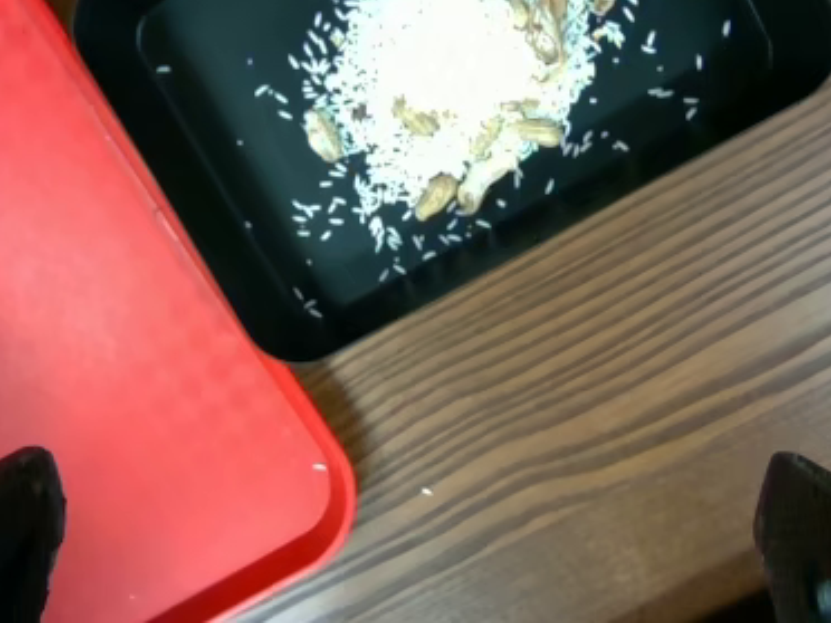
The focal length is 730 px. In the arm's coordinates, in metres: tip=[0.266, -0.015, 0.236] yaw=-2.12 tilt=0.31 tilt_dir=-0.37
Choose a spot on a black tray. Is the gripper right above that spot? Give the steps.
Black tray: pixel (188, 23)
Where the gripper would land: (442, 229)
Gap right in the picture ~ -0.118 m
Gap up in the picture ~ 0.094 m
Picture right, in the arm's axes = (cos(yaw), sin(yaw)) = (cos(-2.12), sin(-2.12)) = (-0.522, -0.853)
Picture up, in the arm's axes = (-sin(yaw), cos(yaw)) = (0.853, -0.522)
Move = gap right * picture right + gap up * picture up = -0.118 * (-0.522, -0.853) + 0.094 * (0.853, -0.522) = (0.142, 0.052) m
New position = tip + move = (0.266, -0.015) + (0.142, 0.052) = (0.408, 0.037) m
Length of the move = sqrt(0.142**2 + 0.052**2) = 0.151 m
Lined up (within 0.02 m)? 0.151 >= 0.02, so no
